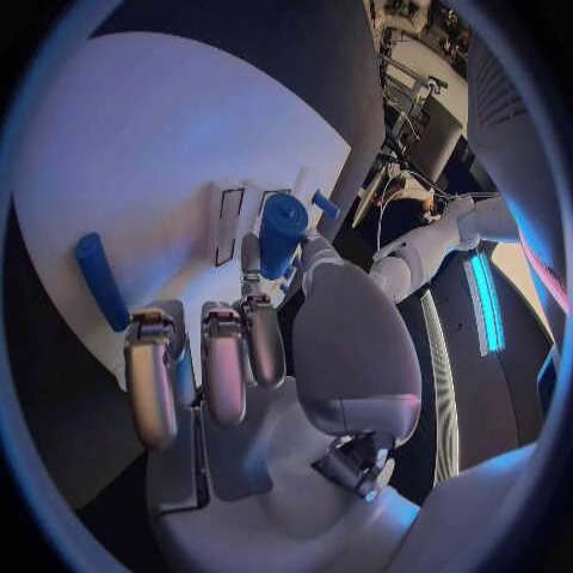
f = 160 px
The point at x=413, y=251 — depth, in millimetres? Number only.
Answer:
295
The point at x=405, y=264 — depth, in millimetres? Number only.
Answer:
290
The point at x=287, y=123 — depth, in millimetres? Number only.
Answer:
111
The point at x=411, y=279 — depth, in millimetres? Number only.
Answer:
299
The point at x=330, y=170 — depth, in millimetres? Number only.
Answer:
230
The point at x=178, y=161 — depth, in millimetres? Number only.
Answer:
68
